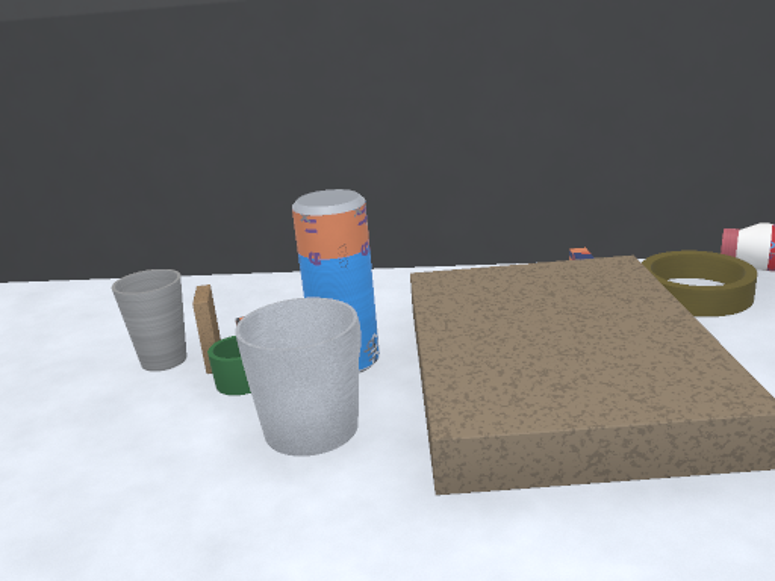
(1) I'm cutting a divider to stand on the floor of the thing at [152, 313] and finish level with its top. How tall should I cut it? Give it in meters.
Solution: Roughly 0.069 meters
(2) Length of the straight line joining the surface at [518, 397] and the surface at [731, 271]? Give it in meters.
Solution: Roughly 0.319 meters
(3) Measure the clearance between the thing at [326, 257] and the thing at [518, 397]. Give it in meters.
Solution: Roughly 0.030 meters
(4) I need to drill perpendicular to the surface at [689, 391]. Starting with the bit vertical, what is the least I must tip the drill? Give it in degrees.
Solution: Roughly 0°
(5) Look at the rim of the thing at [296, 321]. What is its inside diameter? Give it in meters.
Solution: Roughly 0.072 meters
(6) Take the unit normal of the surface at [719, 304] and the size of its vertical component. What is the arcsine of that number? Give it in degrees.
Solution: Roughly 0°
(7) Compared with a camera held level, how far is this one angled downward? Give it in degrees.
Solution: Roughly 23°
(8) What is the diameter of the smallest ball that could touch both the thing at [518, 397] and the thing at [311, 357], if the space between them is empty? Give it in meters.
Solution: Roughly 0.041 meters
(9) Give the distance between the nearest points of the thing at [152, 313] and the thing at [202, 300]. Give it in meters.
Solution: Roughly 0.012 meters
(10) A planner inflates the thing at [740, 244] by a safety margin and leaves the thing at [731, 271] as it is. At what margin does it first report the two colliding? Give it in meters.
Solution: Roughly 0.017 meters
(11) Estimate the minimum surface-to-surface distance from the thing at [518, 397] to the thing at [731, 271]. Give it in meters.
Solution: Roughly 0.005 meters
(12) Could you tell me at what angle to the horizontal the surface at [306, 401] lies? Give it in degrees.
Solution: Roughly 85°
